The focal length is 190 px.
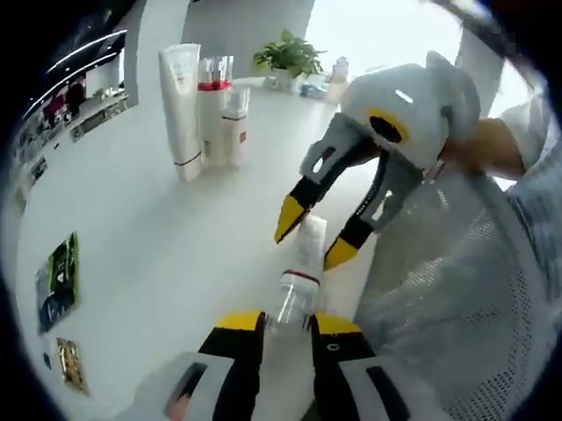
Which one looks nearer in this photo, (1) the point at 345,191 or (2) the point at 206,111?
(2) the point at 206,111

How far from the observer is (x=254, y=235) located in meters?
0.20

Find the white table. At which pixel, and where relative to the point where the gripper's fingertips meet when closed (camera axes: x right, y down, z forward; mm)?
[158, 237], offset (-142, -40, 44)

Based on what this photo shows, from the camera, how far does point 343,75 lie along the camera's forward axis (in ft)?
2.03

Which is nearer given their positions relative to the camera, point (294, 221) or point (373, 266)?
point (294, 221)

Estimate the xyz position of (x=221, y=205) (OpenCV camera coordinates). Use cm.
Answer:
(-8.1, -2.6, 21.3)

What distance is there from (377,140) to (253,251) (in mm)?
152

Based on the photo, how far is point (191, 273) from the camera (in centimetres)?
15.5

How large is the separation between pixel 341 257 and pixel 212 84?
0.816 ft

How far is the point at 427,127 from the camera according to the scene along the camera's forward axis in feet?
0.22

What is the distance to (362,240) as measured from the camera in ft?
0.49

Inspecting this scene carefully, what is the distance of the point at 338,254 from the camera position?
15.7 cm

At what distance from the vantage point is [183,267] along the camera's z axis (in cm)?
15.7

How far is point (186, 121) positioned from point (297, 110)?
0.47m

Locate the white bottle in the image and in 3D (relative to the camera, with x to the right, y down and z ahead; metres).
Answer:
(300, 272), at (0.008, 0.033, 0.132)

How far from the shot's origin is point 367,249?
8.28 inches

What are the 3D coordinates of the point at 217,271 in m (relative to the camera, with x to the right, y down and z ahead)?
(-0.067, 0.041, 0.162)

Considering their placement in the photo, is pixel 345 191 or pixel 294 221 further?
pixel 345 191

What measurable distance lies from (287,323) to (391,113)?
0.14 metres
